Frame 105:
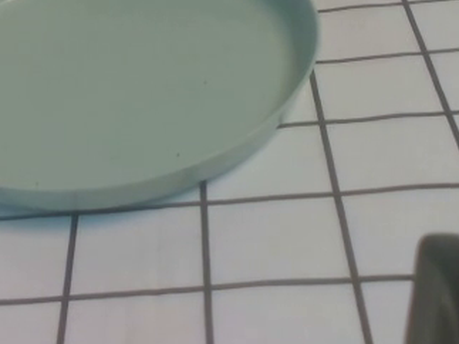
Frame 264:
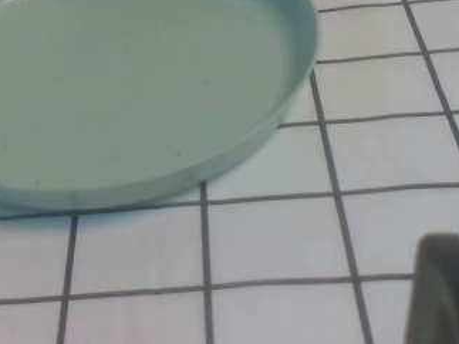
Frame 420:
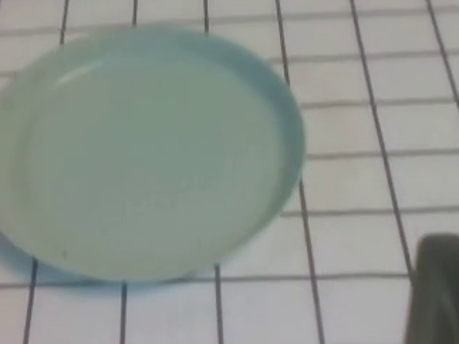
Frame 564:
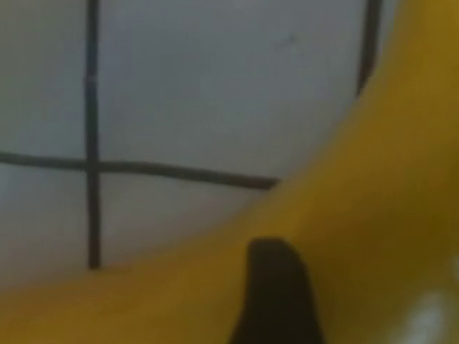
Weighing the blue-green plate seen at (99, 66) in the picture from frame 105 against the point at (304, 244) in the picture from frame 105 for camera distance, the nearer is the point at (304, 244) in the picture from frame 105.
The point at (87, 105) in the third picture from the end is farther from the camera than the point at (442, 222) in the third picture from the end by six centimetres.
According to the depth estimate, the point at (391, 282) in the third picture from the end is twenty-nine centimetres from the camera.
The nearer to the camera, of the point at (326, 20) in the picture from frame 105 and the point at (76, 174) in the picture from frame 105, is the point at (76, 174) in the picture from frame 105.
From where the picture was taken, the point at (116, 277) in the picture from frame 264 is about thirty centimetres away.
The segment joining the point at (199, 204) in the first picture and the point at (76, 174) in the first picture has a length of five centimetres.
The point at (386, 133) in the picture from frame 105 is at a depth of thirty-four centimetres.
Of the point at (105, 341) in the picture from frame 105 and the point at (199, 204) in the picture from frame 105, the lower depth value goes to the point at (105, 341) in the picture from frame 105.
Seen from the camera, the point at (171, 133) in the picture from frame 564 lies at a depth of nineteen centimetres.
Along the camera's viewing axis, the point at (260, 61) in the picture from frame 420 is fifty-two centimetres out.
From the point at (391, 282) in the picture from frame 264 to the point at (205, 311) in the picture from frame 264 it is six centimetres.
